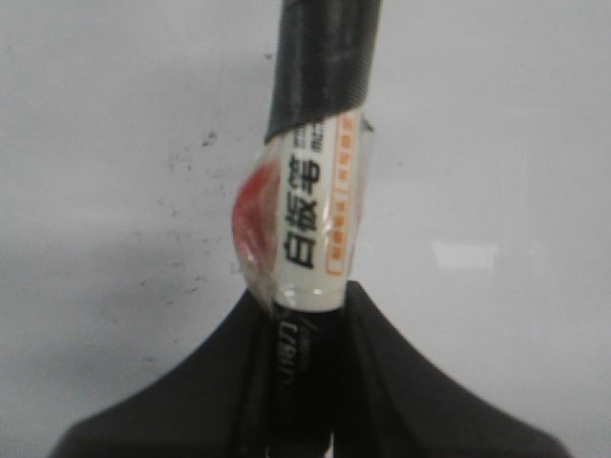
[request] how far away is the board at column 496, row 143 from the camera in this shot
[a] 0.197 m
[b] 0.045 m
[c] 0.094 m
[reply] a
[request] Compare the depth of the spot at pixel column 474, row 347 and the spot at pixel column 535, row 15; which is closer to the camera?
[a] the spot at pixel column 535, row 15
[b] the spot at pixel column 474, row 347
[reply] a
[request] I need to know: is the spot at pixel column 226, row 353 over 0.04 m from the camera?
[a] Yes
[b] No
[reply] a
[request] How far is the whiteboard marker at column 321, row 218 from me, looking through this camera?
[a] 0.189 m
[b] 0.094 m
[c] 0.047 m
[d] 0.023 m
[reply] b
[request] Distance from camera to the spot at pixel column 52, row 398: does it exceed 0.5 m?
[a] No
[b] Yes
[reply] a
